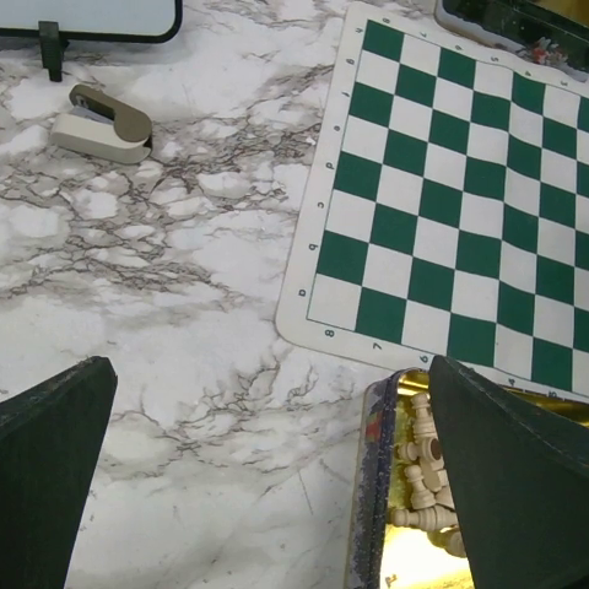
The board at <480, 203> is on the left or the right of the end effector?
Right.
The small cream pawn at <422, 500> is on the left or the right of the end effector?
Right.
Along the gripper's pointing direction, would the board at <480, 203> lie beyond a 50 cm advance?
No.
Tell me the along-axis distance from the gripper's tips to the small cream pawn at <422, 500>. I need it in cm.
4.0 cm.
